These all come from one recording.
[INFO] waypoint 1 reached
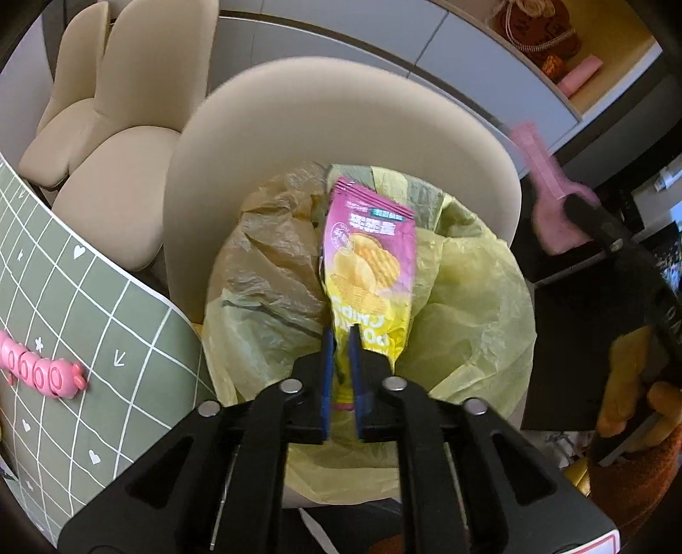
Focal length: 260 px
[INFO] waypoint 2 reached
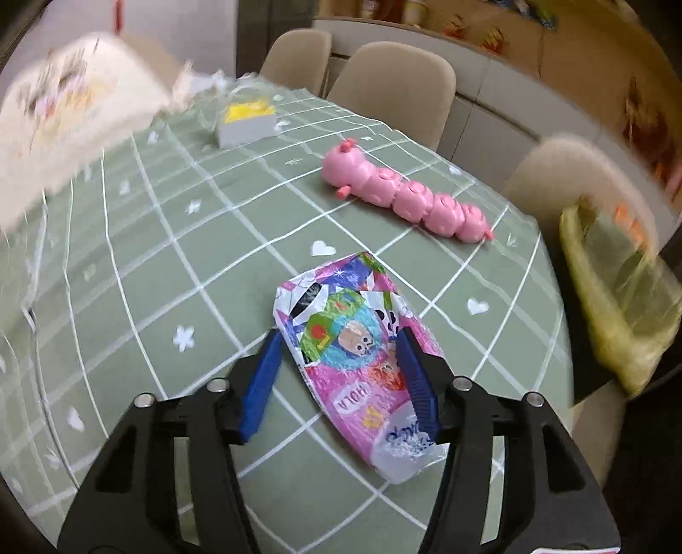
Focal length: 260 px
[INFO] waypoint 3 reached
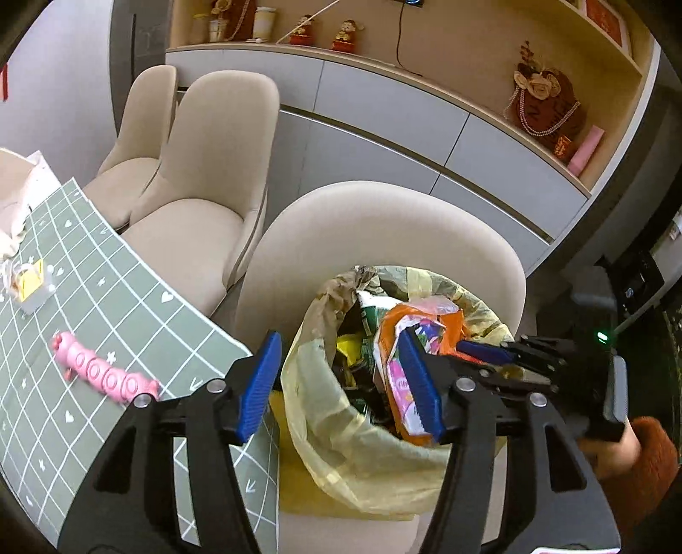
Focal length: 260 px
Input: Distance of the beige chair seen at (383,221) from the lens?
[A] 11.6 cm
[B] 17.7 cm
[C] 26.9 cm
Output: [C]
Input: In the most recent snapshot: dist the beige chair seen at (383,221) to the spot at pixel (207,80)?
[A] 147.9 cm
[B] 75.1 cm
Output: [B]
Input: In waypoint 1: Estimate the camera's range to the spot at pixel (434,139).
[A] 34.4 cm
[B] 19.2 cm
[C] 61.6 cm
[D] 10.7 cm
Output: [B]
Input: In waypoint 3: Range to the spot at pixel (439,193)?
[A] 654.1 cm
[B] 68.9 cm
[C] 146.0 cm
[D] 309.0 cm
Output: [B]
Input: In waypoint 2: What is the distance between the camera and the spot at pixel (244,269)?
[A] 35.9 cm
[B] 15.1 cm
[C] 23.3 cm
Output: [B]
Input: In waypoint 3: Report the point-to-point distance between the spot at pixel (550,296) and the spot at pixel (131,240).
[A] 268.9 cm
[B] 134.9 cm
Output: [A]
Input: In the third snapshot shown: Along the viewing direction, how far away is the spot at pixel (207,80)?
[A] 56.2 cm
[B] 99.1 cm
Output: [A]
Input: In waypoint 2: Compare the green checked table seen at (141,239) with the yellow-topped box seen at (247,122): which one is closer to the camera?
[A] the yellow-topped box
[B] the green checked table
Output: [B]
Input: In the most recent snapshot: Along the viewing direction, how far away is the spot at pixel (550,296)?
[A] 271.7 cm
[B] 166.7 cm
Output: [B]
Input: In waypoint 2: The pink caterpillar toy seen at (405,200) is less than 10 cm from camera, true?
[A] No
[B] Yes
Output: [A]
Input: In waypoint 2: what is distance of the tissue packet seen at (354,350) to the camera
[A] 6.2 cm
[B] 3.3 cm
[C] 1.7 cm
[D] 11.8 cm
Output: [D]
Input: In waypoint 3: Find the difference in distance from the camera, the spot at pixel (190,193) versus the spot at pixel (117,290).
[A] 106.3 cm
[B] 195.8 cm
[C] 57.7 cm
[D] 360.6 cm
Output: [C]
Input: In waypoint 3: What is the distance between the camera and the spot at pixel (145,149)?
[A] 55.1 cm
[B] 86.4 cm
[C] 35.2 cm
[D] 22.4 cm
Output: [B]
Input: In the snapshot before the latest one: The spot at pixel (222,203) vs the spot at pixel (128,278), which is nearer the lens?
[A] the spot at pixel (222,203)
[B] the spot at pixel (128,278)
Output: [B]
